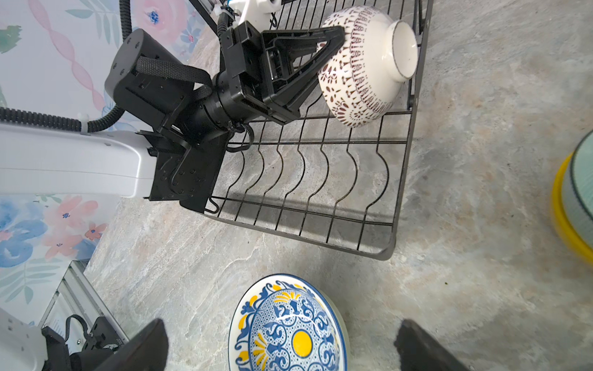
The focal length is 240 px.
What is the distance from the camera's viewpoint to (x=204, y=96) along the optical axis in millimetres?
268

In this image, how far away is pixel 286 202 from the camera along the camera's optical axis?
354 mm

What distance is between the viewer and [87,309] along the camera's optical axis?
0.483 m

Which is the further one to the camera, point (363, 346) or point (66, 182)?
point (363, 346)

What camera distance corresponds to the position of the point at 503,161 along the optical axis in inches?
10.34

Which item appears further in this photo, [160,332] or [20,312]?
[20,312]

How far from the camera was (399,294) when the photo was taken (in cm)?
26.0

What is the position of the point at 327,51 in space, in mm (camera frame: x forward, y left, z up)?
(235, -28, 117)

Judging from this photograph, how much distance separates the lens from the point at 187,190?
302 mm

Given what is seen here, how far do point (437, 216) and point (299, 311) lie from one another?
0.178 meters

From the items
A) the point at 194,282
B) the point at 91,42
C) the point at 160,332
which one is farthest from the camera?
the point at 91,42

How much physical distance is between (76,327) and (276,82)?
0.606 m

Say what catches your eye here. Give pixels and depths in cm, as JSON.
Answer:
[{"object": "yellow bowl", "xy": [569, 240], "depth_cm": 18.5}]

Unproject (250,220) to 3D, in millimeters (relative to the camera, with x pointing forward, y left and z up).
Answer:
(373, 72, -50)

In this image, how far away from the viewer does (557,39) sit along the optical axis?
283mm

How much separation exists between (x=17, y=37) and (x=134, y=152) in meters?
0.434

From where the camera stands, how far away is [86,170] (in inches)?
8.99

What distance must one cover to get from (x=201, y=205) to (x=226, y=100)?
147mm
